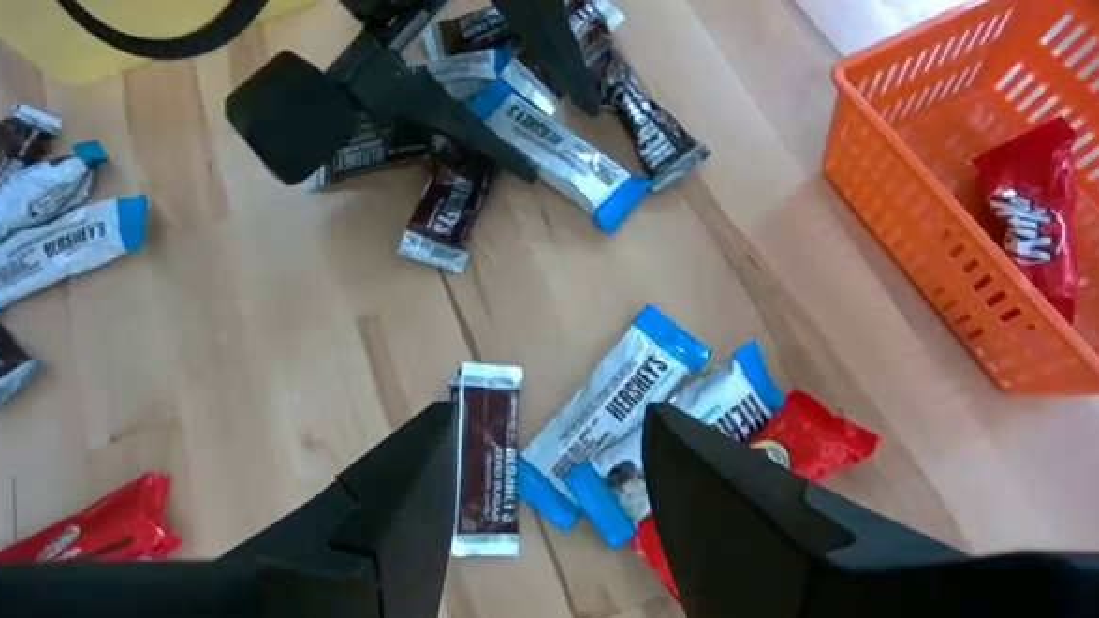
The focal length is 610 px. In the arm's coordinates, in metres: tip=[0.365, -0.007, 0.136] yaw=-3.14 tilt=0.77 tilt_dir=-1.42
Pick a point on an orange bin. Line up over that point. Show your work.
Orange bin: pixel (1000, 66)
Spot straight below the gripper: (585, 516)
Offset right in the image ≈ 0.195 m
Offset up in the image ≈ 0.191 m
Image right, in the arm's axes = (cos(yaw), sin(yaw)) = (cos(-3.14), sin(-3.14)) = (-1.000, -0.002)
Image up, in the arm's axes = (-sin(yaw), cos(yaw)) = (0.002, -1.000)
Move = offset right × image right + offset up × image up = 0.195 × (-1.000, -0.002) + 0.191 × (0.002, -1.000) = (-0.195, -0.191) m
Target = tip + move = (0.365, -0.007) + (-0.195, -0.191) = (0.170, -0.198) m
Length of the move = √((-0.195)² + (-0.191)²) = 0.273 m
Lined up before moving (within 0.02 m)? 0.273 ≥ 0.02, so no
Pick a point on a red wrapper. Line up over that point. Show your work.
Red wrapper: pixel (118, 532)
Spot straight below the gripper: (585, 516)
Offset right in the image ≈ -0.181 m
Offset up in the image ≈ -0.006 m
Image right, in the arm's axes = (cos(yaw), sin(yaw)) = (cos(-3.14), sin(-3.14)) = (-1.000, -0.002)
Image up, in the arm's axes = (-sin(yaw), cos(yaw)) = (0.002, -1.000)
Move = offset right × image right + offset up × image up = -0.181 × (-1.000, -0.002) + (-0.006) × (0.002, -1.000) = (0.181, 0.006) m
Target = tip + move = (0.365, -0.007) + (0.181, 0.006) = (0.546, -0.001) m
Length of the move = √(0.181² + 0.006²) = 0.181 m
Lined up before moving (within 0.02 m)? 0.181 ≥ 0.02, so no
